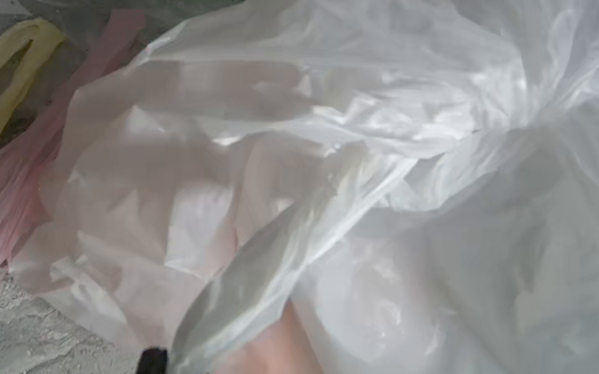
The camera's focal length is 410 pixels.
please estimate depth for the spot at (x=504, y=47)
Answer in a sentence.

The scene depth at the spot at (x=504, y=47) is 15.1 cm.

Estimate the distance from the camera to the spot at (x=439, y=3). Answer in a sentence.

The distance from the camera to the spot at (x=439, y=3) is 15.1 cm.

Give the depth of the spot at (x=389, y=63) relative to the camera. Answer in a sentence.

From the viewpoint of this photo, the spot at (x=389, y=63) is 13.0 cm away.

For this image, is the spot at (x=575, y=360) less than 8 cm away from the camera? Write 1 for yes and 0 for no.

0

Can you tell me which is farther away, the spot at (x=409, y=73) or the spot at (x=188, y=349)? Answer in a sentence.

In this photo, of the spot at (x=409, y=73) and the spot at (x=188, y=349), the more distant one is the spot at (x=409, y=73).

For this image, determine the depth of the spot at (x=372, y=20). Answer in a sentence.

The spot at (x=372, y=20) has a depth from the camera of 13.6 cm.

